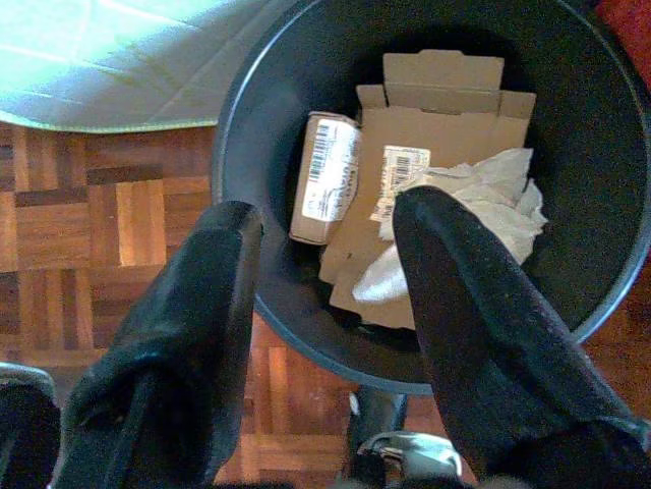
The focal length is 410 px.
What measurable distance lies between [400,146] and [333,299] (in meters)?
0.162

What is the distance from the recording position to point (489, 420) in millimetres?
61

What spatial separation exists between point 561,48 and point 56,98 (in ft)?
1.651

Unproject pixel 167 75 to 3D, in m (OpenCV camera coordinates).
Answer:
(-0.161, -0.169, 0.423)

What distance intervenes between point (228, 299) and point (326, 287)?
338 mm

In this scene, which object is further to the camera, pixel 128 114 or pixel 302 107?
pixel 128 114

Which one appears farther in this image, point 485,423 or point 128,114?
point 128,114

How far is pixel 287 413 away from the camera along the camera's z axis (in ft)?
1.951

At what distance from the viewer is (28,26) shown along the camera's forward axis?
0.321 meters

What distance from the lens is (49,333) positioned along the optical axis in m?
0.674

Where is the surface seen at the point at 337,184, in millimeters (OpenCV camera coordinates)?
(13, -54, 407)

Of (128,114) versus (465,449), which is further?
(128,114)

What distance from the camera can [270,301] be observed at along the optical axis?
1.043 ft

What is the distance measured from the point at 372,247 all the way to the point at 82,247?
507mm

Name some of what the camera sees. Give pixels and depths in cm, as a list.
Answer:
- barcode label (326, 182): 40.2 cm
- crumpled white tissue (498, 199): 36.6 cm

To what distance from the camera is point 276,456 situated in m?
0.597

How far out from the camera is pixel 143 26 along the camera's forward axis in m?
0.331

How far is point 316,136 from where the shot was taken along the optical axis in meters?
0.392
